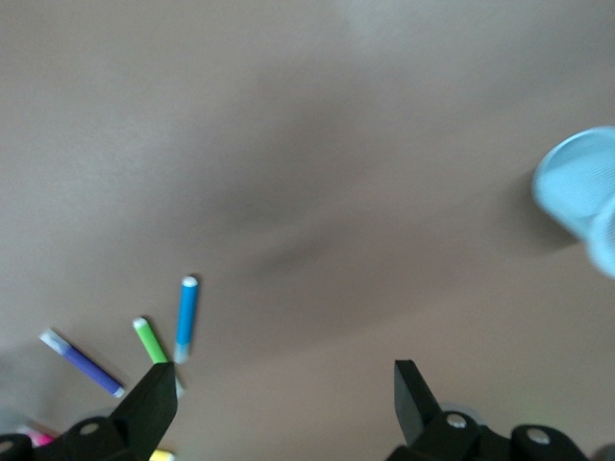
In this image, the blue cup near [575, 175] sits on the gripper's right.
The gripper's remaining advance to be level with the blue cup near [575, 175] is 5 in.
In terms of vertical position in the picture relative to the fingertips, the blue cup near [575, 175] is further up.
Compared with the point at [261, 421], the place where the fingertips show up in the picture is higher.
